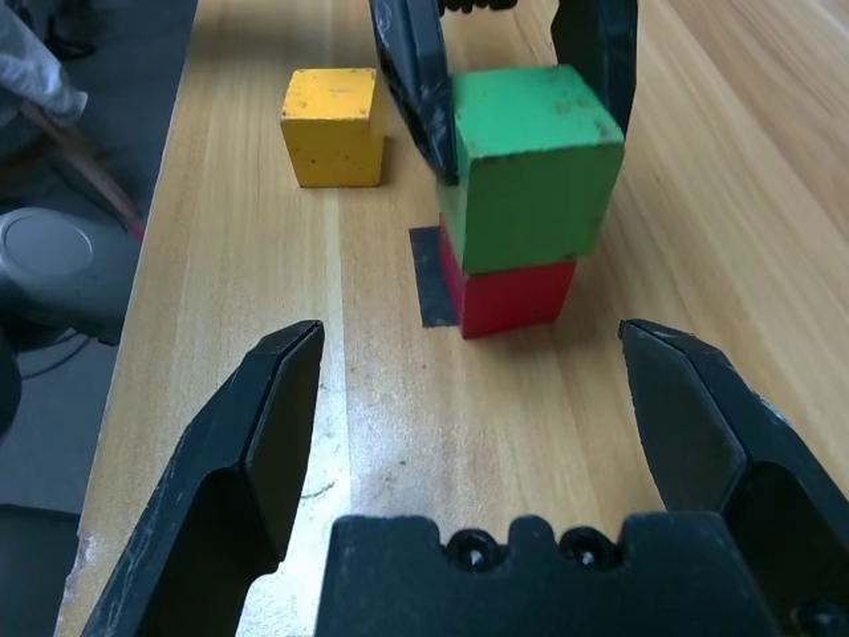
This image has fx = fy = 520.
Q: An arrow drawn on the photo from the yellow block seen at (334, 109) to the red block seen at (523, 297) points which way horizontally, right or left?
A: right
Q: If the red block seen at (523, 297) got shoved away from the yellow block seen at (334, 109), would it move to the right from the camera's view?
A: yes
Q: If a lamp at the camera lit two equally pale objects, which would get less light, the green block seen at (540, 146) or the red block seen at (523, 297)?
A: the red block
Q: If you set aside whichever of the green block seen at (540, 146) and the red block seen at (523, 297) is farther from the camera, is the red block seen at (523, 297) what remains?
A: no
